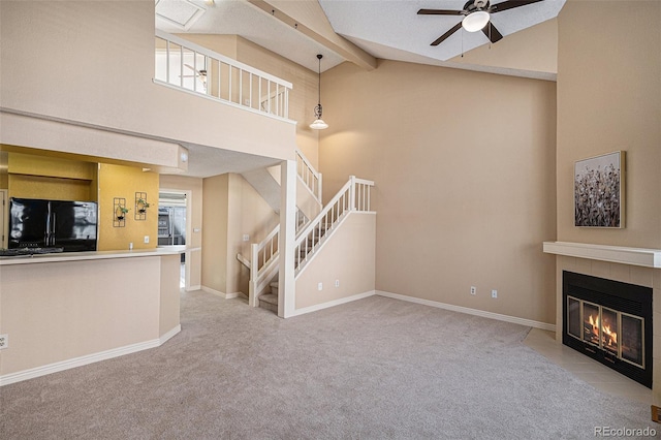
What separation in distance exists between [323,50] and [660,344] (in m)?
6.94

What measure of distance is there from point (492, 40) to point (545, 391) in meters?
3.88

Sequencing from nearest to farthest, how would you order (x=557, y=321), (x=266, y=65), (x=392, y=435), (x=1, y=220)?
1. (x=392, y=435)
2. (x=557, y=321)
3. (x=1, y=220)
4. (x=266, y=65)

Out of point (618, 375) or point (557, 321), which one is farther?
point (557, 321)

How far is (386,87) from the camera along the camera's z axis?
645 cm

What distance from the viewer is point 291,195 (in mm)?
4926

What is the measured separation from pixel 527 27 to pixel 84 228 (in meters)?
6.86

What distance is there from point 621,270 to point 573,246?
1.63 ft

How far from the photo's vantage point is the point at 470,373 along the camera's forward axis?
10.2ft

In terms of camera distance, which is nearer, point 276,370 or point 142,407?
point 142,407

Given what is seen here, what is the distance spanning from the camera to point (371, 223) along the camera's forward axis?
21.0 feet

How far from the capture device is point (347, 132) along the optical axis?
7.17 m

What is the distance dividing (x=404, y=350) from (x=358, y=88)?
18.2 feet

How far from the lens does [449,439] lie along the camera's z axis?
2141 mm

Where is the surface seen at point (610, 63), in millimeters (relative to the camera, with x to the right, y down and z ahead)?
(2937, -1639, 3287)

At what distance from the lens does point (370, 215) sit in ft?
21.0

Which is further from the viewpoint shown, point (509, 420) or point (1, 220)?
point (1, 220)

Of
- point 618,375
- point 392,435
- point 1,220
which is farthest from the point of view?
point 1,220

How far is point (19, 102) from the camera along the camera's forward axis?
8.72ft

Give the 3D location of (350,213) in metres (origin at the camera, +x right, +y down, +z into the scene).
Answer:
(0.38, -0.13, 5.94)

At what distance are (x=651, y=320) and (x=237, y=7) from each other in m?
6.80

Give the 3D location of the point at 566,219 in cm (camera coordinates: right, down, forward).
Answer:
(296, -1, 394)

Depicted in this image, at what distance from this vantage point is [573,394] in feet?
9.01
